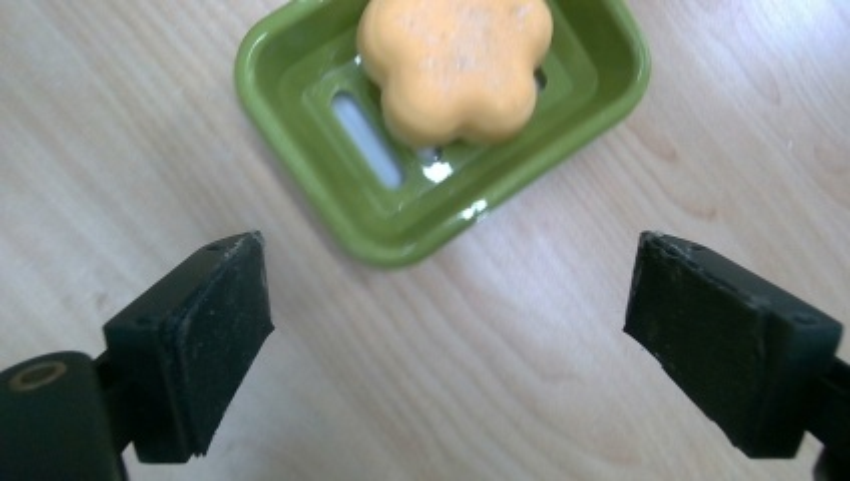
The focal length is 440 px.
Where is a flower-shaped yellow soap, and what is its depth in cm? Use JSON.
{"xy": [452, 53], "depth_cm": 13.1}
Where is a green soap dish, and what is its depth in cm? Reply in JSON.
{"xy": [391, 223], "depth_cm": 16.2}
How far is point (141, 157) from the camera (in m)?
0.17
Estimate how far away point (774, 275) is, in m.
0.19
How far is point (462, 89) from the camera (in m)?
0.13
